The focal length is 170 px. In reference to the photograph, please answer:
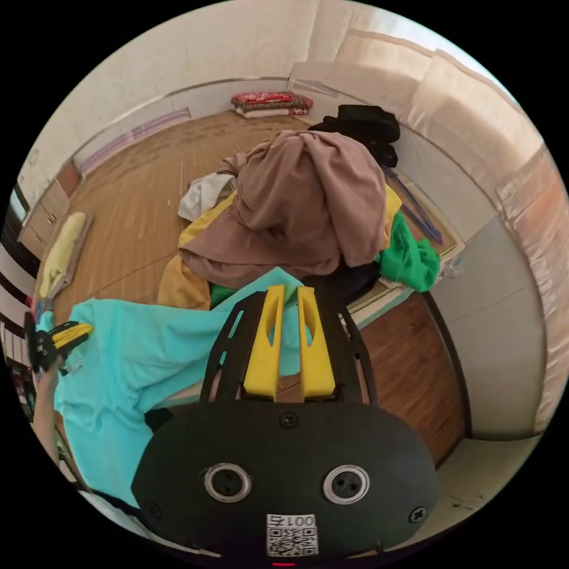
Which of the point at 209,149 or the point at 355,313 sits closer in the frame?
the point at 355,313

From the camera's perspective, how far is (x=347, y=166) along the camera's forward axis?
14.6 cm

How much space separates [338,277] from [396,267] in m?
0.128

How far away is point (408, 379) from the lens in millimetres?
726

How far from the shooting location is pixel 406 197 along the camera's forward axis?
0.479 metres

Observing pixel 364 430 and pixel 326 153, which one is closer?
pixel 364 430

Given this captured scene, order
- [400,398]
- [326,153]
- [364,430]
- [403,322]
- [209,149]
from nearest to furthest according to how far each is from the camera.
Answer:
1. [364,430]
2. [326,153]
3. [209,149]
4. [400,398]
5. [403,322]

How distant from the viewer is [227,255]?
0.241 metres

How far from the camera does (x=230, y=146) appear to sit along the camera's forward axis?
55.6 cm

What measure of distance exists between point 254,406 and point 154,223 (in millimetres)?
515

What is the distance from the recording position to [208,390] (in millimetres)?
57

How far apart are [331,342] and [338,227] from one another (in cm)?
15.0

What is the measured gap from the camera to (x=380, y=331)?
0.818 meters

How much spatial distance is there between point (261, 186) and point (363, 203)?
0.126 meters

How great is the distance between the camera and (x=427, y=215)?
453mm

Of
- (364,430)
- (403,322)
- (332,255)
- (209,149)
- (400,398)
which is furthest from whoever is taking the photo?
(403,322)

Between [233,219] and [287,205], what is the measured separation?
121 millimetres

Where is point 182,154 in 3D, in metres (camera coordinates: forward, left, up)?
(0.531, 0.480, 0.620)

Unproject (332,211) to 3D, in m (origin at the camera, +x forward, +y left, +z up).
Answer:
(0.171, -0.051, 0.087)

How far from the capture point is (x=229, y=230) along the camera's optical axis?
249 millimetres

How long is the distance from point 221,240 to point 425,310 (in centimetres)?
126.6

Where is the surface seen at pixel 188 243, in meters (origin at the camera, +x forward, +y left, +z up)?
(0.228, 0.151, 0.070)

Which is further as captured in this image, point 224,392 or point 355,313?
point 355,313
